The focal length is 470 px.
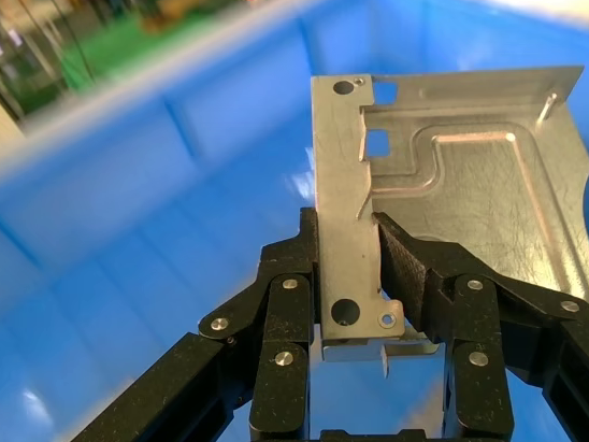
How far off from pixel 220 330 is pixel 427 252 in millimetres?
62

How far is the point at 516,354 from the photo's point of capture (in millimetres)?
114

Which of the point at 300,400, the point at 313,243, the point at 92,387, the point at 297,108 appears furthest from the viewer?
the point at 297,108

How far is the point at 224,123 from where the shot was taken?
0.953ft

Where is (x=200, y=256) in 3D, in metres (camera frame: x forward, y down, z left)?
(0.259, 0.019, 0.051)

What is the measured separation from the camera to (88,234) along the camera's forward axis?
266 mm

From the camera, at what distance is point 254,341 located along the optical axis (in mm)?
112

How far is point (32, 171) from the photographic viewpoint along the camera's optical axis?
0.234 metres

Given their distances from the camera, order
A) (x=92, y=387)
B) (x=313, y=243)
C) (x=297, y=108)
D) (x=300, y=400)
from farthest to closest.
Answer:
1. (x=297, y=108)
2. (x=92, y=387)
3. (x=313, y=243)
4. (x=300, y=400)

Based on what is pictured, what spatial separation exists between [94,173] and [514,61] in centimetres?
24.9

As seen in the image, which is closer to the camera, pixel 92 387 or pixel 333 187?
pixel 333 187

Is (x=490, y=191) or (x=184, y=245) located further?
(x=184, y=245)

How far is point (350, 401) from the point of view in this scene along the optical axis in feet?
0.667

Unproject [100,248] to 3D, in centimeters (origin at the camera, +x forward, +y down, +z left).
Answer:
(27.4, 1.6, 11.2)

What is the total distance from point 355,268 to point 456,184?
6.5cm

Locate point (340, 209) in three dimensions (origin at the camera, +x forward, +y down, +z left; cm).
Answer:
(15.3, -0.4, -1.5)

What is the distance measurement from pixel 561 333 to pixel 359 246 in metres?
0.062

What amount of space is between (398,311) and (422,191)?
61mm

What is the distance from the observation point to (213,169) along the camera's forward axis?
0.300 m

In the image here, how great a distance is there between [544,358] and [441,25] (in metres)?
0.247

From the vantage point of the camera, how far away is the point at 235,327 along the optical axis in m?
0.107

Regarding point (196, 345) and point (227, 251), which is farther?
point (227, 251)

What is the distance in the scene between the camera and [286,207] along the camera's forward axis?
0.271m
